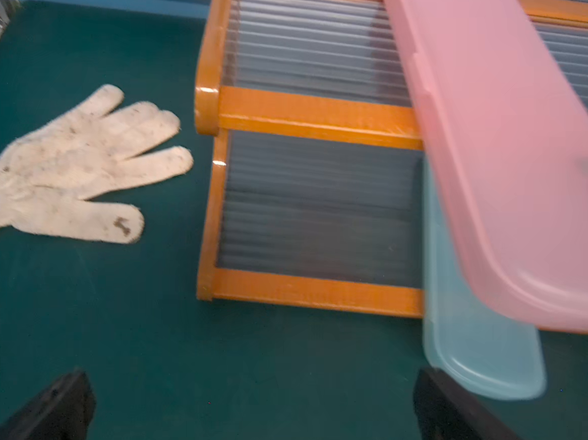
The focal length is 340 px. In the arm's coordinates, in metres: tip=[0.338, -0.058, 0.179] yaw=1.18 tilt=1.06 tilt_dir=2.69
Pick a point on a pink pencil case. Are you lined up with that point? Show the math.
Pink pencil case: pixel (567, 261)
Spot straight below the gripper: (231, 403)
Error right in the image ≈ 0.112 m
Error up in the image ≈ 0.033 m
Image right, in the arm's axes = (cos(yaw), sin(yaw)) = (cos(1.18), sin(1.18)) = (0.381, 0.925)
Image up, in the arm's axes = (-sin(yaw), cos(yaw)) = (-0.925, 0.381)
Move = error right × image right + error up × image up = 0.112 × (0.381, 0.925) + 0.033 × (-0.925, 0.381) = (0.012, 0.116) m
New position = tip + move = (0.338, -0.058) + (0.012, 0.116) = (0.350, 0.058) m
Distance to move = √(0.012² + 0.116²) = 0.117 m
Lined up (within 0.02 m)? 0.117 ≥ 0.02, so no
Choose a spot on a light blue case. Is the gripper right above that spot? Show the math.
Light blue case: pixel (482, 346)
Spot straight below the gripper: (231, 403)
Error right in the image ≈ 0.166 m
Error up in the image ≈ 0.028 m
Image right, in the arm's axes = (cos(yaw), sin(yaw)) = (cos(1.18), sin(1.18)) = (0.381, 0.925)
Image up, in the arm's axes = (-sin(yaw), cos(yaw)) = (-0.925, 0.381)
Move = error right × image right + error up × image up = 0.166 × (0.381, 0.925) + 0.028 × (-0.925, 0.381) = (0.037, 0.164) m
New position = tip + move = (0.338, -0.058) + (0.037, 0.164) = (0.375, 0.106) m
Distance to move = √(0.037² + 0.164²) = 0.168 m
Lined up (within 0.02 m)? 0.168 ≥ 0.02, so no
